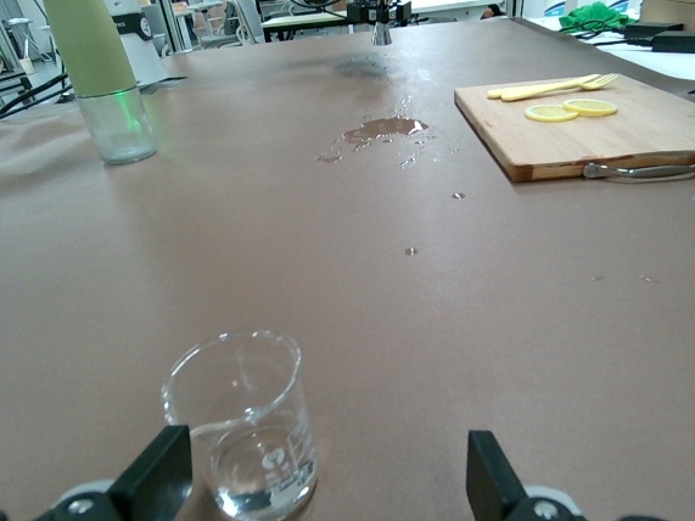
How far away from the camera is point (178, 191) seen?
49.3 cm

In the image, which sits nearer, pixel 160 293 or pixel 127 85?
pixel 160 293

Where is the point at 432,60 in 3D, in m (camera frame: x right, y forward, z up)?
(0.186, 1.021, 0.436)

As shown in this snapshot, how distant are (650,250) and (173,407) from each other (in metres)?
0.30

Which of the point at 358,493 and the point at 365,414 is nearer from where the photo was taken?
the point at 358,493

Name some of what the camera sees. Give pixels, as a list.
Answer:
- small clear glass beaker [246, 426]

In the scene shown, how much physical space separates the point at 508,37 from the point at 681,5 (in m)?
0.38

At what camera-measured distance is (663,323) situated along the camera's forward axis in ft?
0.79

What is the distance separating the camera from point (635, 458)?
178 mm

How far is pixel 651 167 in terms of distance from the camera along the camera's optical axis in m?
0.41

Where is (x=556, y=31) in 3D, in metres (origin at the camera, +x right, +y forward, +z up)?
(0.551, 1.218, 0.604)

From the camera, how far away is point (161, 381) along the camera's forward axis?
249 millimetres

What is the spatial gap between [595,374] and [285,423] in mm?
147

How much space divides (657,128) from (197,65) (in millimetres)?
1246

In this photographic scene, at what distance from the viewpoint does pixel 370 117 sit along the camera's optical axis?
2.185 feet

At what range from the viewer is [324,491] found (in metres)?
0.18

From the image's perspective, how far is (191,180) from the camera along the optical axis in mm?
519

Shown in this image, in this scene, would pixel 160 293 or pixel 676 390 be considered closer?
pixel 676 390
